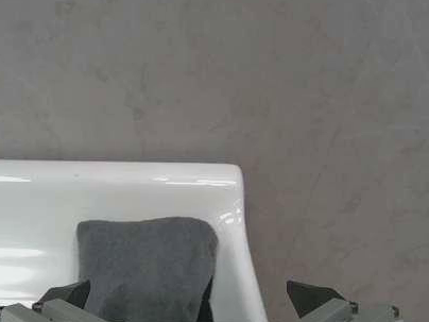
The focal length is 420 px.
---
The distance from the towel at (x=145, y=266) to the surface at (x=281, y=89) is 15.8 centimeters.
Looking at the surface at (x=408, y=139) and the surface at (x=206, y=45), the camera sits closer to the surface at (x=206, y=45).
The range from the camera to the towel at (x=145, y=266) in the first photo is 25.5 centimeters.
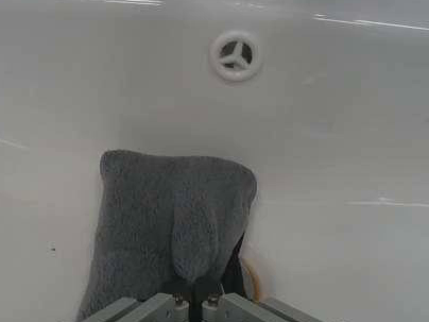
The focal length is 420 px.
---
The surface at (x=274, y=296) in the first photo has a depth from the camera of 45.8 centimeters.
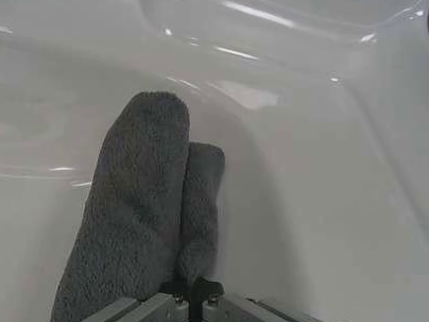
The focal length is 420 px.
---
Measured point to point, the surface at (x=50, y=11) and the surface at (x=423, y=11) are 27.5 centimeters apart.
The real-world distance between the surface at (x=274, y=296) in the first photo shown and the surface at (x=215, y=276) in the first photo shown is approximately 21.0 centimeters.
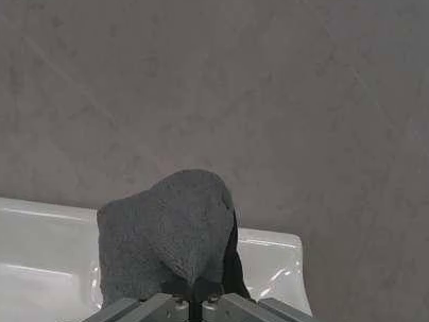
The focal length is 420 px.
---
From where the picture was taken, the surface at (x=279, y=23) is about 38.0 centimeters away.
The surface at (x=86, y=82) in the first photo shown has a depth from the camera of 27.7 centimeters.
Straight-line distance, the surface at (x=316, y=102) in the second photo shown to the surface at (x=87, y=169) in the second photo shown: 14.4 centimeters.
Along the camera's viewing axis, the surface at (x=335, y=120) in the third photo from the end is 24.9 centimeters out.
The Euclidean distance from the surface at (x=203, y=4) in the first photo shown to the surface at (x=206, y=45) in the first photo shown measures 2.6 centimeters.
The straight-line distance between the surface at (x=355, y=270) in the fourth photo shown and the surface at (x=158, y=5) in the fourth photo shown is 34.9 centimeters.
